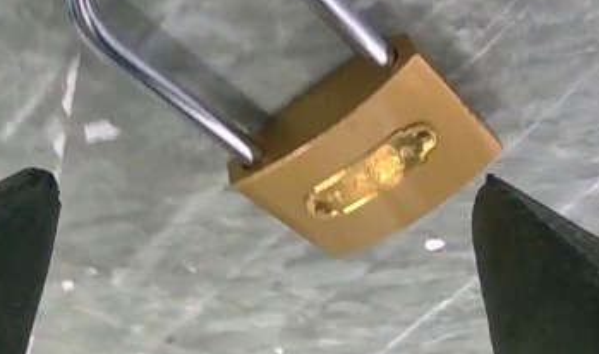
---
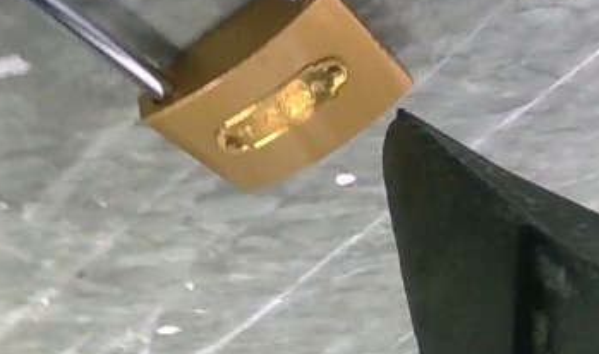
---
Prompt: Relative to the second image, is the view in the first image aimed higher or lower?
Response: Higher

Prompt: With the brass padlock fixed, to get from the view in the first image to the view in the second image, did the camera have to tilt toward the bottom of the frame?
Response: Yes

